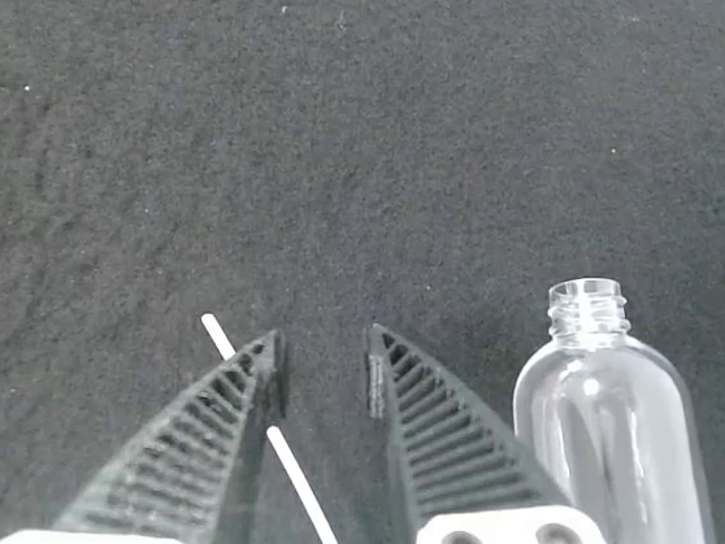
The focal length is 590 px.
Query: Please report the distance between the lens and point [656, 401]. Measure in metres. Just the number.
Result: 0.130
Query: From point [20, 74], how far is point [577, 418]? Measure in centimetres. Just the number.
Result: 20.1
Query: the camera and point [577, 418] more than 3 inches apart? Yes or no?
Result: Yes
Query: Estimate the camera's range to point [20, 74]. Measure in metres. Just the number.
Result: 0.196
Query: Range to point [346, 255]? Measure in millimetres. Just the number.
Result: 182
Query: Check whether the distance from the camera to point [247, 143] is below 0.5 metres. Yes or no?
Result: Yes
